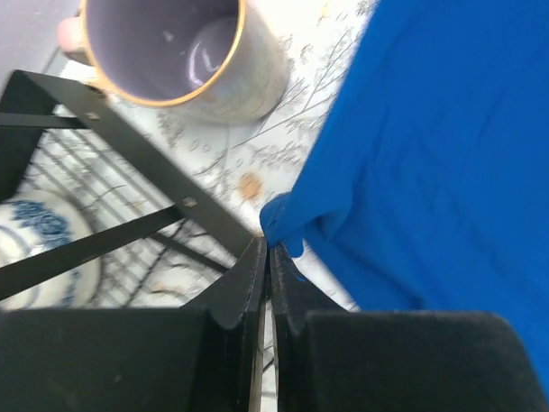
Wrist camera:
depth to the surface at column 120, row 133 (cm) = 26
the surface at column 315, row 233 z-depth (cm) = 28
camera range to the surface at column 401, row 4 (cm) = 24
more distant of the surface at column 230, row 123 / the surface at column 101, row 302 = surface at column 101, row 302
